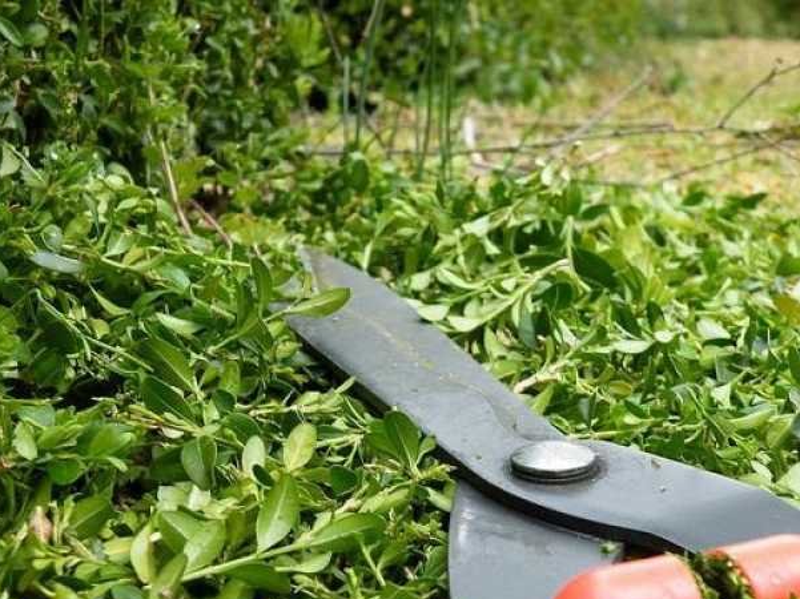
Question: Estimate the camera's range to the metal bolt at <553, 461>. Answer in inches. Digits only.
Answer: 20.3

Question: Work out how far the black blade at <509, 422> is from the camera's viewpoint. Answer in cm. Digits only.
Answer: 54.9

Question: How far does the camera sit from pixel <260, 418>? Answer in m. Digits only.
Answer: 0.565

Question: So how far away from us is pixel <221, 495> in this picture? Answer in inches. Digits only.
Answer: 20.6

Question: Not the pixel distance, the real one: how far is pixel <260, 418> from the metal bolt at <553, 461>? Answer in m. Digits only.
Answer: 0.103

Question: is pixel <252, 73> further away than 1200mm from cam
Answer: no

